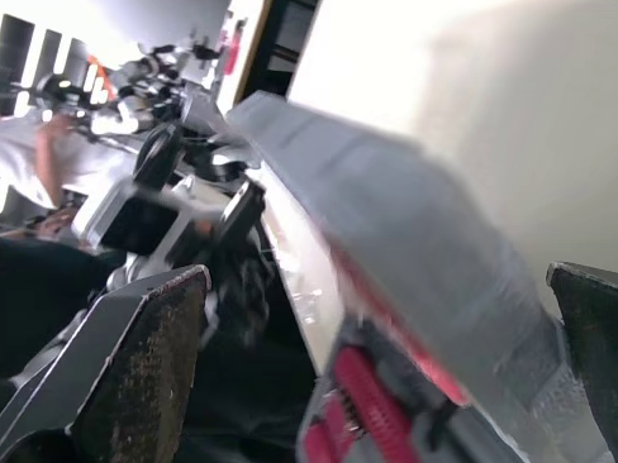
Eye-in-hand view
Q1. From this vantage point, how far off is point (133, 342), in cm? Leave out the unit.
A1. 6.6

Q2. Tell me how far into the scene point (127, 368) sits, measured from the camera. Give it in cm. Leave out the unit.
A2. 6.4

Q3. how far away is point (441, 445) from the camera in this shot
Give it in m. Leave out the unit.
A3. 0.197

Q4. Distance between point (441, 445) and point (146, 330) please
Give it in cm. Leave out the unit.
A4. 16.6

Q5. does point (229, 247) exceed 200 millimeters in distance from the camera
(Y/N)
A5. Y

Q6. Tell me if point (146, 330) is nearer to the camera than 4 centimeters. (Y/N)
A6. N

